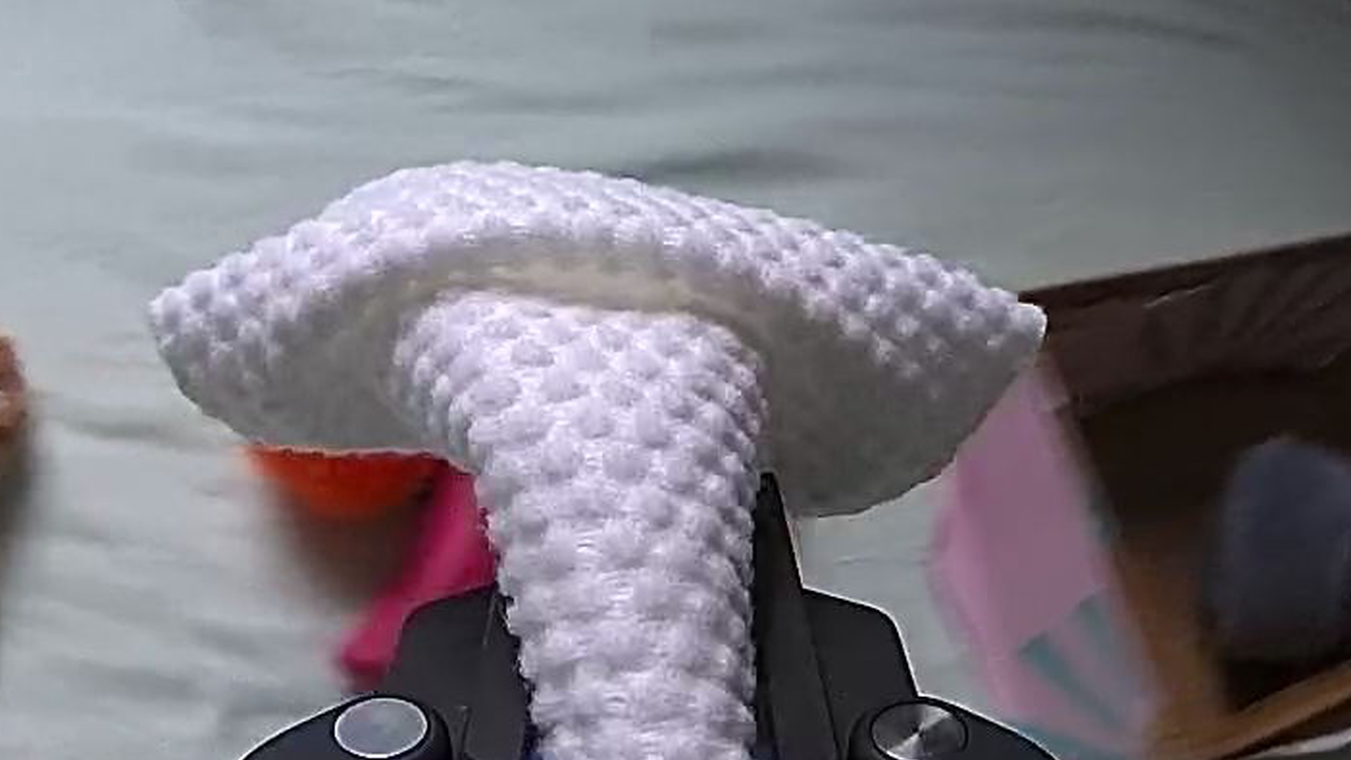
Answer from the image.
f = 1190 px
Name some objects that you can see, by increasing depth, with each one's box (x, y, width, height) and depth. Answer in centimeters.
1. pink fabric object: [339, 469, 156, 224]; 37.2 cm
2. orange ball: [250, 446, 196, 75]; 38.5 cm

